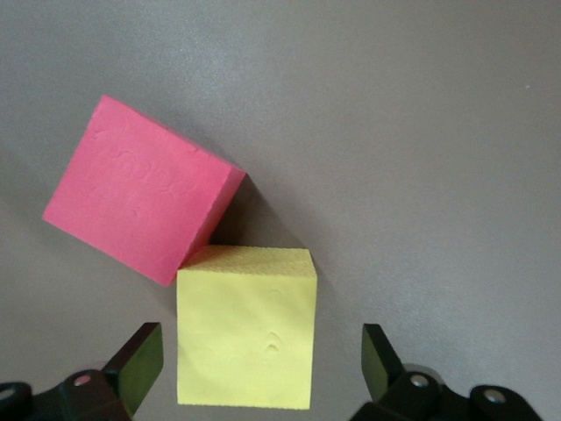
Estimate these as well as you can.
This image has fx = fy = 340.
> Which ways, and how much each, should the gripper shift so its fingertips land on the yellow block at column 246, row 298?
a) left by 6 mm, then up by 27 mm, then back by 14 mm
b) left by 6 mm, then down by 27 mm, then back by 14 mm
a)
